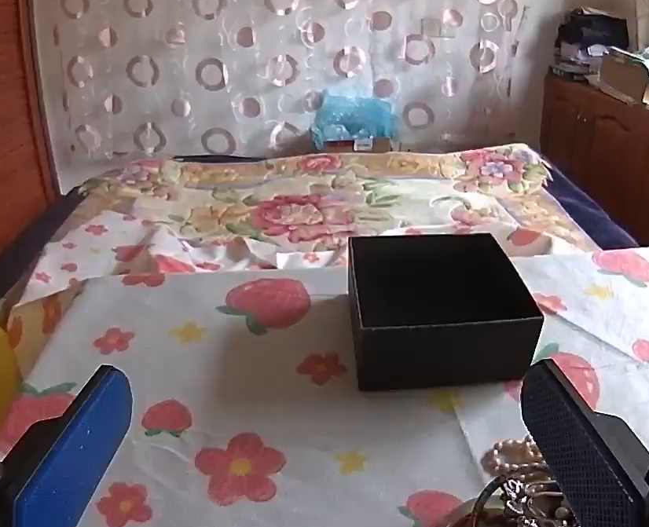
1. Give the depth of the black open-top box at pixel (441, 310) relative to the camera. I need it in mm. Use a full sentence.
Measured from the camera, the black open-top box at pixel (441, 310) is 407mm away.
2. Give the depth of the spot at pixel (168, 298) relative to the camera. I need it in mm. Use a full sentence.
Measured from the camera, the spot at pixel (168, 298) is 435mm away.
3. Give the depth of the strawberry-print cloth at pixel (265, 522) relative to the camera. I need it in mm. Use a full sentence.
Measured from the camera, the strawberry-print cloth at pixel (265, 522) is 243mm away.
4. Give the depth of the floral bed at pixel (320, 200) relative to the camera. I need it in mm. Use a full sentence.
Measured from the camera, the floral bed at pixel (320, 200) is 1317mm away.
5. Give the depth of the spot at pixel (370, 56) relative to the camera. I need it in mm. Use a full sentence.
Measured from the camera, the spot at pixel (370, 56) is 2066mm away.
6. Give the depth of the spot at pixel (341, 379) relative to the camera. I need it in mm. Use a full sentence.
Measured from the camera, the spot at pixel (341, 379) is 345mm away.
